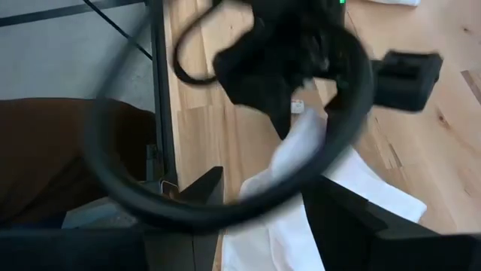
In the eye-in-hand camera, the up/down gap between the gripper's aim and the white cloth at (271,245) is 132 mm down.
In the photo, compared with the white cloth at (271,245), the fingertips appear higher.
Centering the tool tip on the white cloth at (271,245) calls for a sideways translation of 20 mm to the right.
